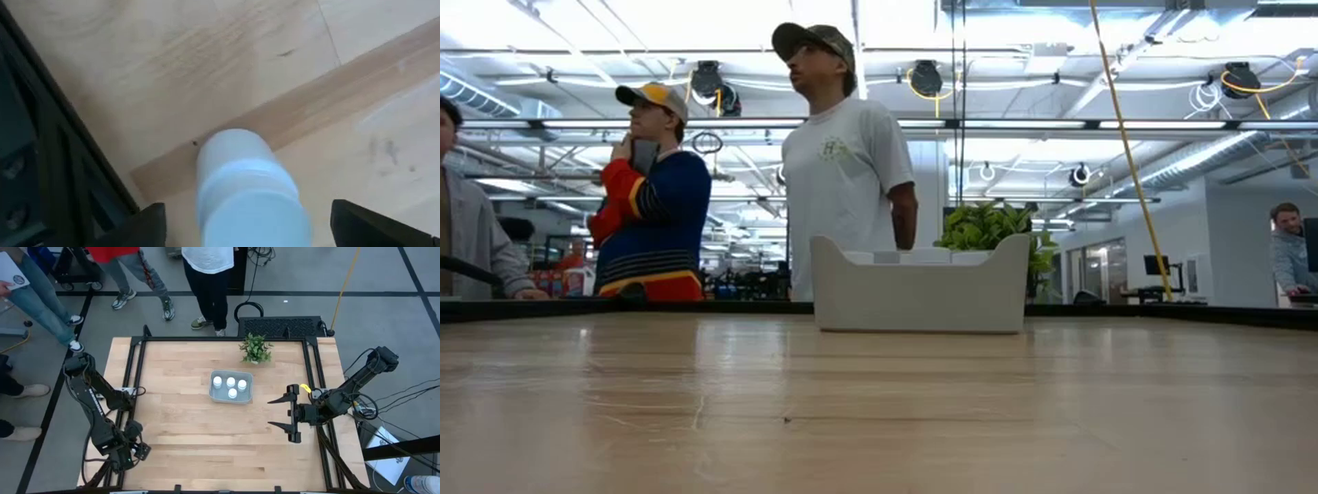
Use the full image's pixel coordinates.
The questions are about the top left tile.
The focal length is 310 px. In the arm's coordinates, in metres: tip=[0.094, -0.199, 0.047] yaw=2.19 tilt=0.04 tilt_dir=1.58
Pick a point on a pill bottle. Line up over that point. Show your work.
Pill bottle: pixel (250, 210)
Where the gripper would land: (246, 210)
Error right in the picture ≈ 0.001 m
Error up in the picture ≈ 0.004 m
Picture right, in the arm's axes = (cos(yaw), sin(yaw)) = (cos(2.19), sin(2.19)) = (-0.580, 0.814)
Picture up, in the arm's axes = (-sin(yaw), cos(yaw)) = (-0.814, -0.580)
Move = error right · picture right + error up · picture up = 0.001 · (-0.580, 0.814) + 0.004 · (-0.814, -0.580) = (-0.004, -0.002) m
Goal = tip + move = (0.094, -0.199) + (-0.004, -0.002) = (0.090, -0.201) m
Distance to move = √((-0.004)² + (-0.002)²) = 0.004 m
Lined up before the move (within 0.02 m)? 0.004 < 0.02, so yes
